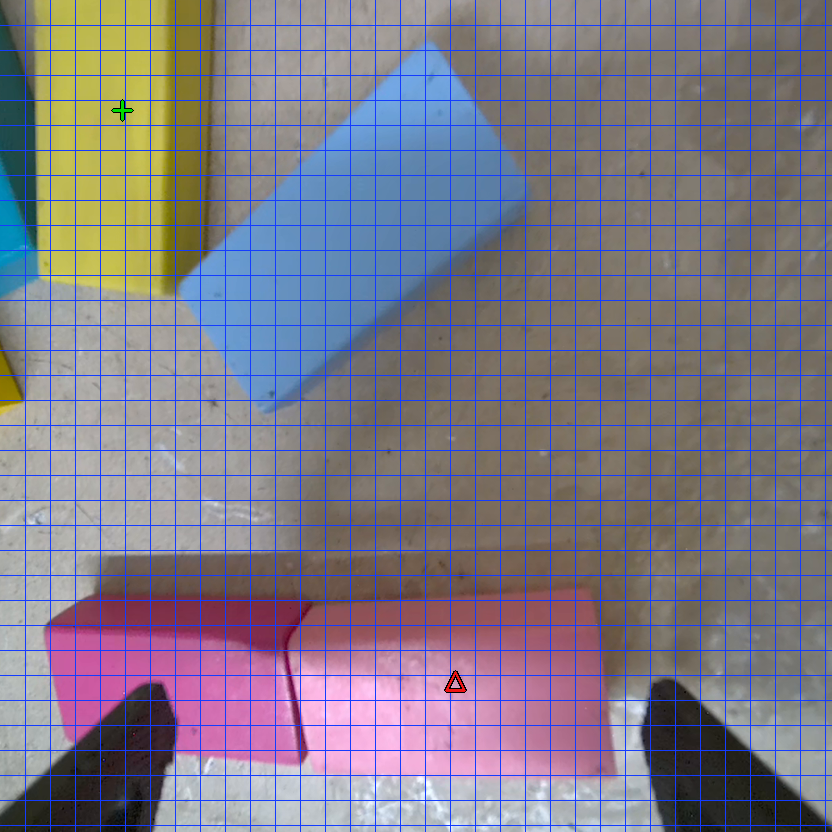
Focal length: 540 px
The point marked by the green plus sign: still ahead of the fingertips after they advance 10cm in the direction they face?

no

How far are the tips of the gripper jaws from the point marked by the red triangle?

1.1cm

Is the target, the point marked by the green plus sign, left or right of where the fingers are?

left

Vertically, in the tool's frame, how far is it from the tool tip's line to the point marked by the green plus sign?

9.0cm up

